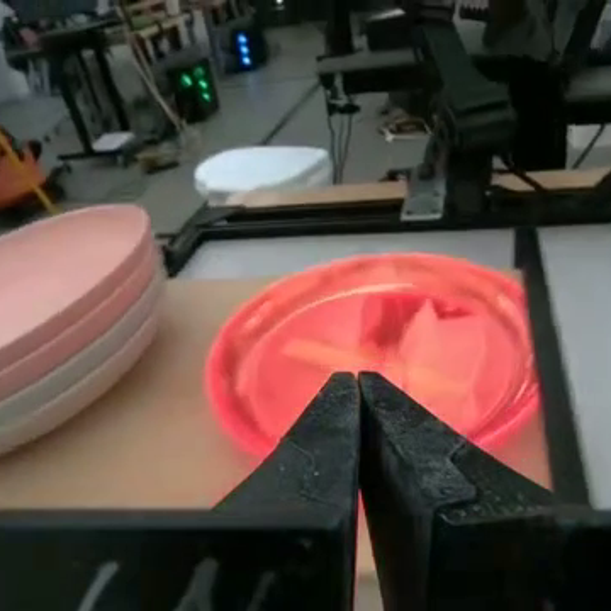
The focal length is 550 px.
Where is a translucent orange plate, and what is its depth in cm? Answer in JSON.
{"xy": [414, 316], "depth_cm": 30.2}
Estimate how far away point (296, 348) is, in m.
0.290
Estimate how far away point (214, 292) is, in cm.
36.9
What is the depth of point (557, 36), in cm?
36.0
